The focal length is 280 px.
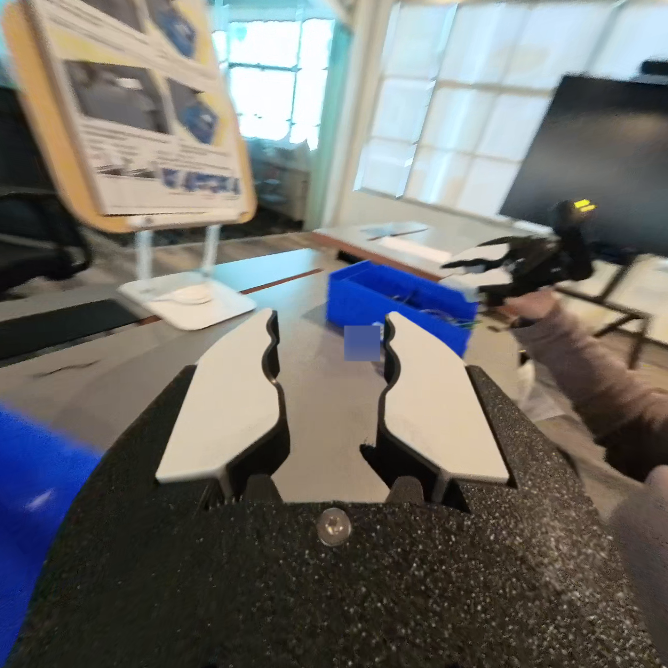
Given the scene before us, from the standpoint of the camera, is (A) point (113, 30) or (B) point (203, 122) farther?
(B) point (203, 122)

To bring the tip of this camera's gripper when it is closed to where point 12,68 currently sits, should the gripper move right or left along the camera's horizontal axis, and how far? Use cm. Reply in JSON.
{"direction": "left", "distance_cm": 33.4}

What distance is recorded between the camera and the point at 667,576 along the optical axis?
191 mm

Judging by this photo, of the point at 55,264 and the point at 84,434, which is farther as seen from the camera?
the point at 55,264

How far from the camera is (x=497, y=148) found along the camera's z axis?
338.5 centimetres

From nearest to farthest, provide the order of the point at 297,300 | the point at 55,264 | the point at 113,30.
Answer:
the point at 113,30 → the point at 297,300 → the point at 55,264

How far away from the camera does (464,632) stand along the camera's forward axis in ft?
0.12

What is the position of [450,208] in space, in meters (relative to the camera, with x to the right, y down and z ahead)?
(1.586, -1.715, 3.820)

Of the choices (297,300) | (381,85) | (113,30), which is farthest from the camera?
(381,85)

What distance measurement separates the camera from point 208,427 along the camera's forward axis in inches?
2.76

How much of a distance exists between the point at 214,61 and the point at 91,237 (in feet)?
9.31

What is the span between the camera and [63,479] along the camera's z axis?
0.19m

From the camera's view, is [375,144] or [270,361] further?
[375,144]

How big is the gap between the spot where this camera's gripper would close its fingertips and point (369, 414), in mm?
290

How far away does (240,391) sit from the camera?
0.08 meters

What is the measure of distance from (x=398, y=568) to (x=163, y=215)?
1.736 ft

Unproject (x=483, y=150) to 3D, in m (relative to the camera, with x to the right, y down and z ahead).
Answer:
(1.845, -2.262, 3.460)

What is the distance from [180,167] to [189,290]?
0.736 ft

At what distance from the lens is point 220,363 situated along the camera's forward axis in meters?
0.09

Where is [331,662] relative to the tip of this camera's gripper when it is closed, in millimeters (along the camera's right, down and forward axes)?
(0, 52, -107)

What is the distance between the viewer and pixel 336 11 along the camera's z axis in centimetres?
309.0

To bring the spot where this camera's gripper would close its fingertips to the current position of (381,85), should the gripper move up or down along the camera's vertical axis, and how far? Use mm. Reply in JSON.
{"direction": "up", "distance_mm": 3333}

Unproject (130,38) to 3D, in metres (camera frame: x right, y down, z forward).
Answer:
(-0.275, -0.399, 0.378)

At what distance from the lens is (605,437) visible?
428 millimetres

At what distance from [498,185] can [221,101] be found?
400.7 centimetres

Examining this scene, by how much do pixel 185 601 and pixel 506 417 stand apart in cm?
7.6

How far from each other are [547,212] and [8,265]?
10.421ft
